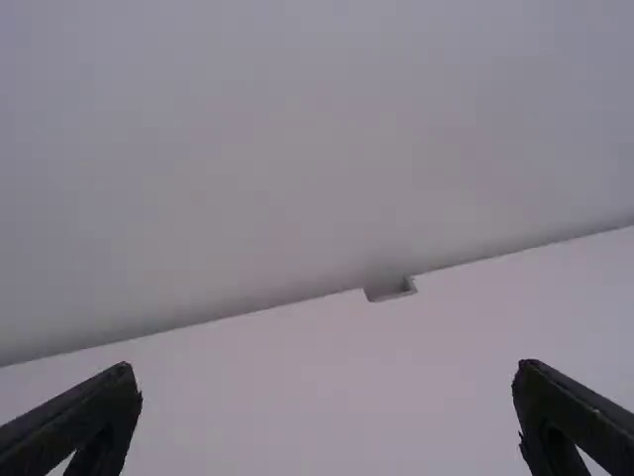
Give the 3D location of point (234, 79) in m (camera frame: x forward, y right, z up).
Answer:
(0.365, -0.087, 0.154)

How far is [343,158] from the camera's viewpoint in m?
0.436

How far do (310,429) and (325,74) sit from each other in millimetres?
349

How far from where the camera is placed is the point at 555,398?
0.078 metres

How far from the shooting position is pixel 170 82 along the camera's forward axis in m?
0.356

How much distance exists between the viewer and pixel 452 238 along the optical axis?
0.538m

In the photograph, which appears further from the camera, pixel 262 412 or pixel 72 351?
pixel 72 351

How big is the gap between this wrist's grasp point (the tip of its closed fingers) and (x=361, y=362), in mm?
354

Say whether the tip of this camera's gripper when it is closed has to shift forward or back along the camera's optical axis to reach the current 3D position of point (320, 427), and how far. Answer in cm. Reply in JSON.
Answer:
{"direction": "forward", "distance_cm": 28.3}

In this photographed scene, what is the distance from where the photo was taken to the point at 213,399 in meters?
0.417

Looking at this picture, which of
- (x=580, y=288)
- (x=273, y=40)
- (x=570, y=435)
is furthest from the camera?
(x=580, y=288)

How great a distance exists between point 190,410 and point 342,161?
1.038ft

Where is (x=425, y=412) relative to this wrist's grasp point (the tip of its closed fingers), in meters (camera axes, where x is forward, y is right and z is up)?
(0.284, 0.098, -0.133)

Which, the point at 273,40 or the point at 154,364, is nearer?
the point at 273,40

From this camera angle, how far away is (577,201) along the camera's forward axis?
54.3cm

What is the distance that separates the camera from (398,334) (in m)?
0.455

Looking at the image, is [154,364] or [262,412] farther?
[154,364]

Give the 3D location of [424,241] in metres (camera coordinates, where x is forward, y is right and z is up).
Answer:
(0.531, 0.136, 0.001)

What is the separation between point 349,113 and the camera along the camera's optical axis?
0.407 metres

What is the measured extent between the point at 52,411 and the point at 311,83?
36.6 centimetres

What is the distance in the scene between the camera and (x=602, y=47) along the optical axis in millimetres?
418

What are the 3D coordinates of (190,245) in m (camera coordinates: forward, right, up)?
(0.464, -0.162, -0.004)

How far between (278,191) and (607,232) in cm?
47.9

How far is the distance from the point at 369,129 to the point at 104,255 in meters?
0.338

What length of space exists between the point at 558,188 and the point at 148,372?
577 millimetres

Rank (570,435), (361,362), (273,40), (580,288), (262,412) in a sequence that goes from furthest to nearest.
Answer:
1. (580,288)
2. (361,362)
3. (262,412)
4. (273,40)
5. (570,435)

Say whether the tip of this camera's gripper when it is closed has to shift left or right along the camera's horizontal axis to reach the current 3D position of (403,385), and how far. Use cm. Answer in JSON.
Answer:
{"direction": "right", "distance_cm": 8.1}
